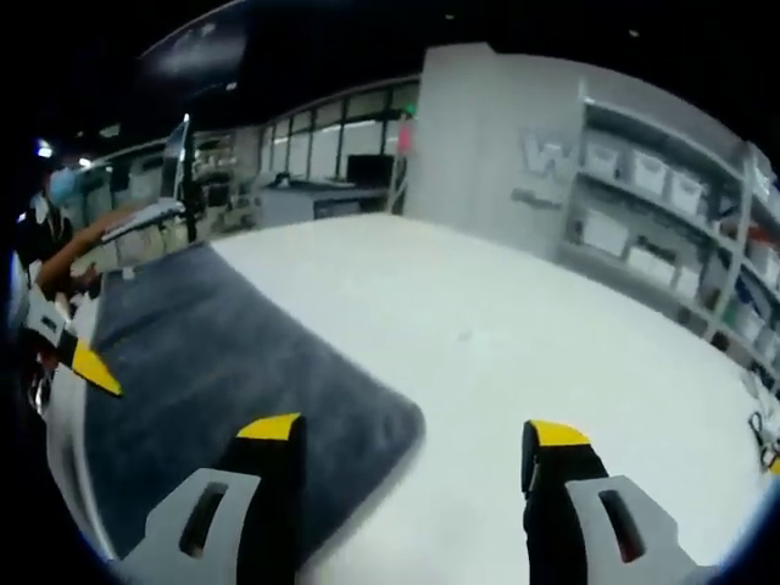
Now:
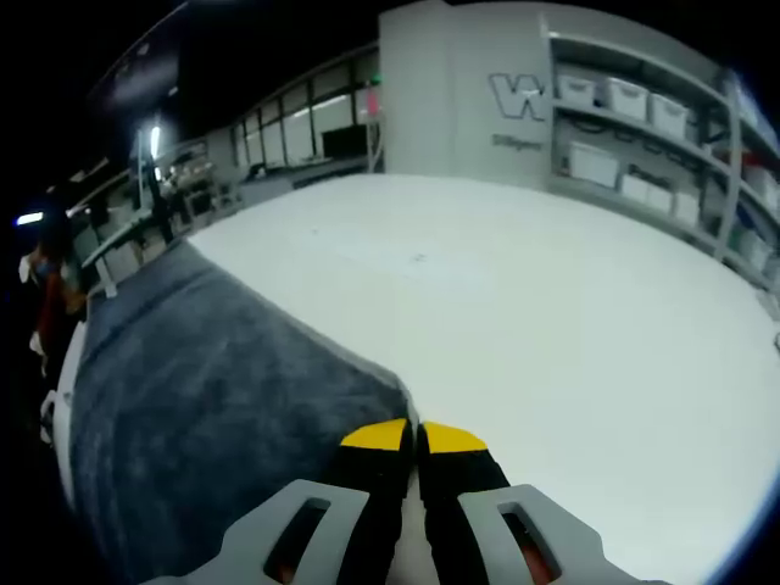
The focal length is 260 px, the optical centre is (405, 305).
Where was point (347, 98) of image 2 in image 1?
[379, 125]
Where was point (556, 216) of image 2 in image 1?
[570, 299]
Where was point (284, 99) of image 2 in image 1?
[318, 111]
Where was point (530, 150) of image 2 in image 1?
[547, 211]
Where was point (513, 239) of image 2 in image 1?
[535, 326]
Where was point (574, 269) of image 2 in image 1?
[582, 363]
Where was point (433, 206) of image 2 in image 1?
[464, 275]
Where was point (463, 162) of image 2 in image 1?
[480, 212]
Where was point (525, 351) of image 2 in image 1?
hidden
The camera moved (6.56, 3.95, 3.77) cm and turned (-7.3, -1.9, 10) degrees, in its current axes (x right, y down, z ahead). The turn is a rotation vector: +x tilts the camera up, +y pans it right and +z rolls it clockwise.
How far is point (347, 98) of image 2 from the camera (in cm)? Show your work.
In image 1: (379, 125)
Lens distortion: too large to triangulate
Estimated depth: about 284.6 cm
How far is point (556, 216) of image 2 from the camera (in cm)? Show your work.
In image 1: (570, 299)
Lens distortion: too large to triangulate
Estimated depth: about 43.2 cm
